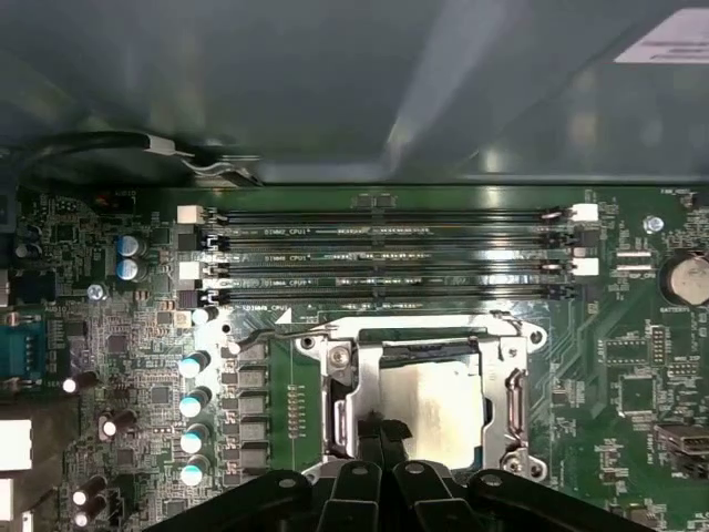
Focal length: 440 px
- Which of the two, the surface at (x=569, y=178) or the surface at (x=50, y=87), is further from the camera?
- The surface at (x=569, y=178)
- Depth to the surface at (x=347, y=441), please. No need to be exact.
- 17 cm
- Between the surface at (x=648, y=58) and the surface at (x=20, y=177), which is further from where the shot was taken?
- The surface at (x=20, y=177)
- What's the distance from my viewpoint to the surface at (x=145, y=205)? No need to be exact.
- 17 cm
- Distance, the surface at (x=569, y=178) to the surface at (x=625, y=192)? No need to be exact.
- 3 cm
